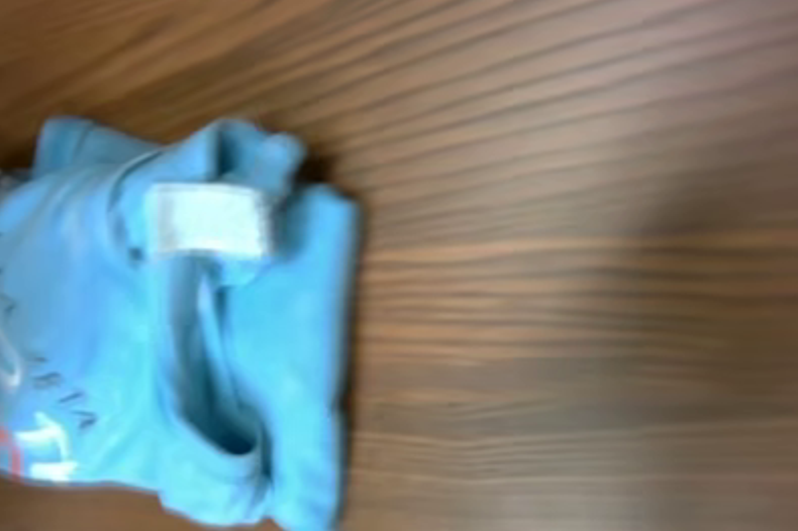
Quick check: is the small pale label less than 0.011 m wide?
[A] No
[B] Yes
[A]
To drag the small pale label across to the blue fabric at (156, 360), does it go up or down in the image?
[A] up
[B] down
[B]
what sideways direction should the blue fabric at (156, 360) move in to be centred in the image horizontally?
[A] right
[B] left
[A]
